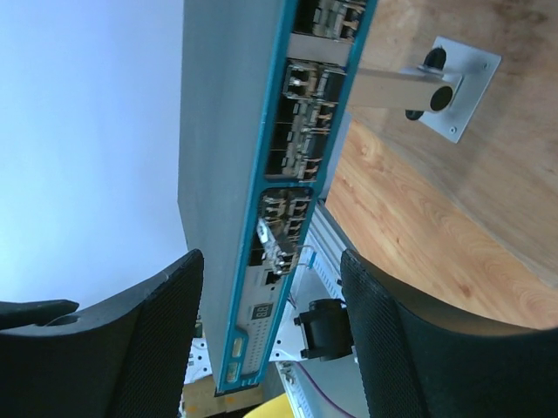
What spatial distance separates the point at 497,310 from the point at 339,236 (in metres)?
0.342

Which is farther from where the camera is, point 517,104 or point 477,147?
point 477,147

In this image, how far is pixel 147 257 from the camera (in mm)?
752

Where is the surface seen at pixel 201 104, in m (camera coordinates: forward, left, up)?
(0.290, 0.063, 0.088)

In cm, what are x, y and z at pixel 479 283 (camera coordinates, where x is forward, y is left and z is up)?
(40.2, -24.7, -9.2)

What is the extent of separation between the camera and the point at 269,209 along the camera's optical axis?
180 mm

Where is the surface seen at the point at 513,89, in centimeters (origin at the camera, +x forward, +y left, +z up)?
(34.1, -24.4, 12.1)

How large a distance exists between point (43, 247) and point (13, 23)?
1.315ft

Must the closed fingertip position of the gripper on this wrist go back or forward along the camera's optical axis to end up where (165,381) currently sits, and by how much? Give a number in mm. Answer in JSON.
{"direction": "back", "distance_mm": 53}

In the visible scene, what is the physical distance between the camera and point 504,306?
1.230ft

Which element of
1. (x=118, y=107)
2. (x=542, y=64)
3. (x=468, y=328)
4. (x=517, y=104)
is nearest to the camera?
(x=468, y=328)

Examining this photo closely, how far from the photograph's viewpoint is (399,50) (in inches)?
19.15

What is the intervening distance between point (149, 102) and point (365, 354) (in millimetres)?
556

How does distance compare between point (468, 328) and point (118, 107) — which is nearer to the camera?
point (468, 328)

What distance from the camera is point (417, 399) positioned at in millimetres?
72

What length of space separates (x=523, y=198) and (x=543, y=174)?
0.096 ft

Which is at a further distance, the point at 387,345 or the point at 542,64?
the point at 542,64

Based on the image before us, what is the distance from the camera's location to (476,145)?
38.3cm

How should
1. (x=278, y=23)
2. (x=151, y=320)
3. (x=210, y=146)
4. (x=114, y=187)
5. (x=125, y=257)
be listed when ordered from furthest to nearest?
(x=125, y=257) → (x=114, y=187) → (x=210, y=146) → (x=278, y=23) → (x=151, y=320)

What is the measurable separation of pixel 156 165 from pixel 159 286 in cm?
57.3

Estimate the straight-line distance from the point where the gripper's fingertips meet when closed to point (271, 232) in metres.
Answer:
0.031

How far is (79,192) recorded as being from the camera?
0.610 meters

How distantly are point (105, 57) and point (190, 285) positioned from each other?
0.506 meters

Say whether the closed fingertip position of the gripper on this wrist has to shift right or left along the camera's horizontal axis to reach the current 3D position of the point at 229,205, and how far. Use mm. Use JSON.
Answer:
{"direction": "left", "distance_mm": 28}

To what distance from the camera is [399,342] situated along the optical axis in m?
0.080

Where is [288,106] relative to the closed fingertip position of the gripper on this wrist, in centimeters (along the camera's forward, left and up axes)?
(0.8, -0.7, 6.7)

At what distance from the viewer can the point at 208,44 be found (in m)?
0.255
